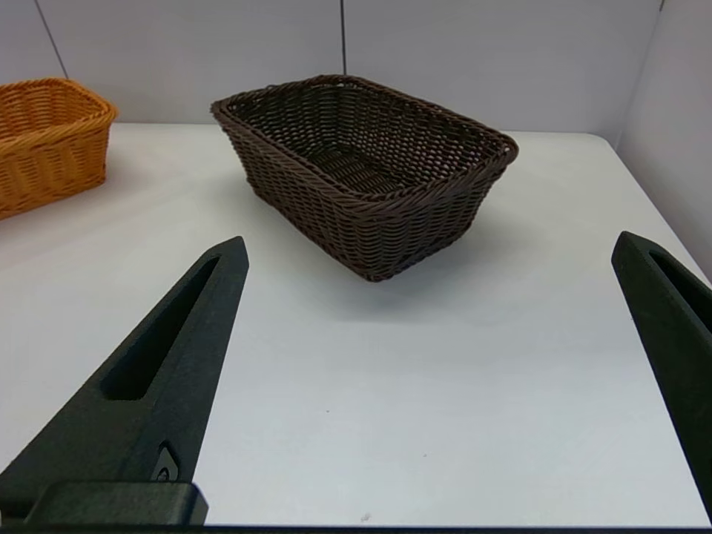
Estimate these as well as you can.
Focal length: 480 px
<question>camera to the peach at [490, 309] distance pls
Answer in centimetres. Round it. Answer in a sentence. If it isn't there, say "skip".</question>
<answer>skip</answer>
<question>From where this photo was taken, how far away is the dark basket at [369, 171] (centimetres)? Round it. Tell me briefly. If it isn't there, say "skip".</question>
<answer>Roughly 57 centimetres.</answer>
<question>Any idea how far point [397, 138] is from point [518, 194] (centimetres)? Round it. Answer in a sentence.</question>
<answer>It comes to 15 centimetres.</answer>
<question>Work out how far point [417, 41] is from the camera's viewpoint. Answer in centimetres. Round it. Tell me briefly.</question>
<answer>61 centimetres, roughly.</answer>
